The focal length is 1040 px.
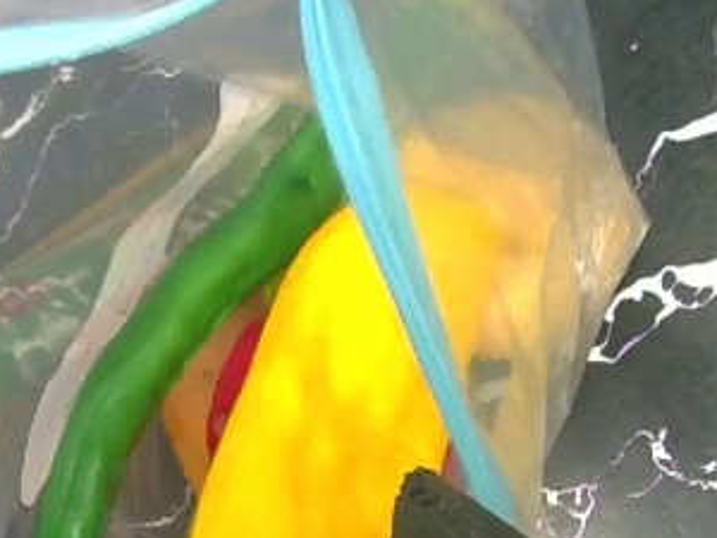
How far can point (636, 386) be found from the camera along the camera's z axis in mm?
364

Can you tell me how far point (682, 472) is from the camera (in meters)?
0.358

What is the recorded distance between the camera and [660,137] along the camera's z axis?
0.366m

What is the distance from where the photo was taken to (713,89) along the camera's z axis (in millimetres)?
361

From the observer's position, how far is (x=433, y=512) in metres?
0.126

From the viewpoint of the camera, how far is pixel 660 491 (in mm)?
360

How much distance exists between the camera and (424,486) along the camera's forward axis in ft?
0.445
